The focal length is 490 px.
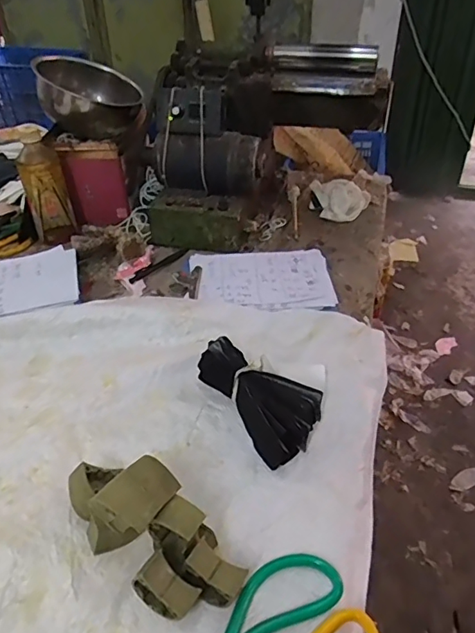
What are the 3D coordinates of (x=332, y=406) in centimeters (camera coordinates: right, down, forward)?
(10.4, 9.8, 52.9)

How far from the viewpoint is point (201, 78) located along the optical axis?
0.790 metres

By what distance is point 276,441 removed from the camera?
1.520 feet

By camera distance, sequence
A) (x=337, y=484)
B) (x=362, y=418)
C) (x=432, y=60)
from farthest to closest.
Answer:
(x=432, y=60), (x=362, y=418), (x=337, y=484)

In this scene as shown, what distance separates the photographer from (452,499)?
3.871 ft

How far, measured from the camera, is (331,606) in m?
0.379

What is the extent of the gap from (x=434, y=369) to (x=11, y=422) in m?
1.307

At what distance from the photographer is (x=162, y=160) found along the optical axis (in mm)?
747

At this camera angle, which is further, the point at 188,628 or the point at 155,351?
the point at 155,351

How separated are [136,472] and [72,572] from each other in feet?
0.354

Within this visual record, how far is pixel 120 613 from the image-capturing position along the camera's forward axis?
381 millimetres

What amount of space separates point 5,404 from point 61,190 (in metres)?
0.380

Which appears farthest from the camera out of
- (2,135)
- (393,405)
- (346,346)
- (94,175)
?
(393,405)

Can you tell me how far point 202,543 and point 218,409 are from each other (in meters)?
0.173

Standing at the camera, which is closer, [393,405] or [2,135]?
[2,135]

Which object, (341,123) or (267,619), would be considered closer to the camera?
(267,619)

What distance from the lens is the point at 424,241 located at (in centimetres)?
206.8

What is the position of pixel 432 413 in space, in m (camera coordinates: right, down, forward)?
(0.554, 0.275, 1.373)

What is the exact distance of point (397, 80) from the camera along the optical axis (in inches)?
82.05

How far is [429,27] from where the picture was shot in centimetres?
180.8

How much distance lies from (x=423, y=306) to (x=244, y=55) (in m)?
1.240

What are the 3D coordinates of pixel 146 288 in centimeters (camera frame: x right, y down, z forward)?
(-13.4, -4.1, 71.8)

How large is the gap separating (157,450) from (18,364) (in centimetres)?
22.1
